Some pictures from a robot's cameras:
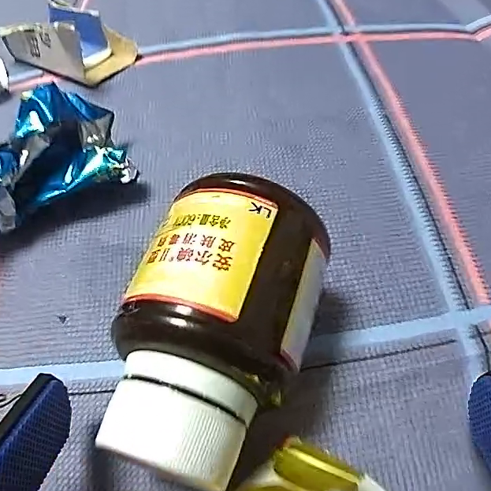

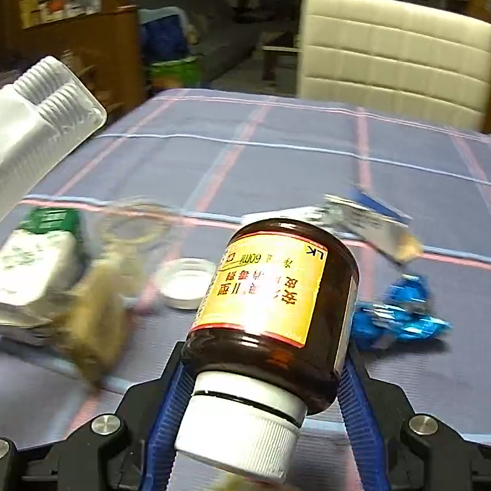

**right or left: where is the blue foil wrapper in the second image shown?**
right

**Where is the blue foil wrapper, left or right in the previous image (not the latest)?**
left

